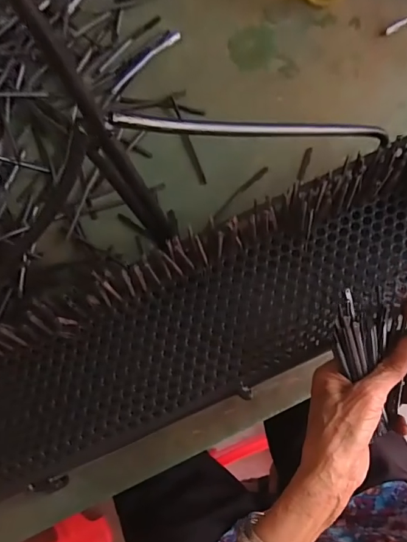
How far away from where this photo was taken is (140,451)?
44.2 cm

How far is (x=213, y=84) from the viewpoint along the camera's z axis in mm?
544

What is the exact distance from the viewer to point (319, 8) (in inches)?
21.71

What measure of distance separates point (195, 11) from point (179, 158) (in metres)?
0.16

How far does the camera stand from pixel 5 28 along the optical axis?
1.862 feet

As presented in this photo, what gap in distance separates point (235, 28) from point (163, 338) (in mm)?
364

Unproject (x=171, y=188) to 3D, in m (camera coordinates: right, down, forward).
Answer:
(-0.027, -0.075, 0.522)

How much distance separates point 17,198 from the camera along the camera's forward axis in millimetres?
528

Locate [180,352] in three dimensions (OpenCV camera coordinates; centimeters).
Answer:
(-1.7, 7.8, 37.8)

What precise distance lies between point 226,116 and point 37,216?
0.762ft

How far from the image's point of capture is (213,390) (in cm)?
36.6

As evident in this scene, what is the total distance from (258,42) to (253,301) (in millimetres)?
311

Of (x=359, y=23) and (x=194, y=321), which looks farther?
(x=359, y=23)

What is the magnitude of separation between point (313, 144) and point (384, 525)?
430mm

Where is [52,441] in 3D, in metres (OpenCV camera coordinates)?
(-0.130, 0.154, 0.369)

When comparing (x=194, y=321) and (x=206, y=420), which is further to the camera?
(x=206, y=420)

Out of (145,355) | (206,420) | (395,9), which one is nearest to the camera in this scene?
(145,355)

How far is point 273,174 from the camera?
50.4 centimetres

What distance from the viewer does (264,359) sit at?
37.0 cm

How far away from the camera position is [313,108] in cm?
52.4

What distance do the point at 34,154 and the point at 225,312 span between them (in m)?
0.28

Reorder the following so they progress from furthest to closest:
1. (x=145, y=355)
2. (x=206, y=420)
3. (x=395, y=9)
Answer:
(x=395, y=9) > (x=206, y=420) > (x=145, y=355)
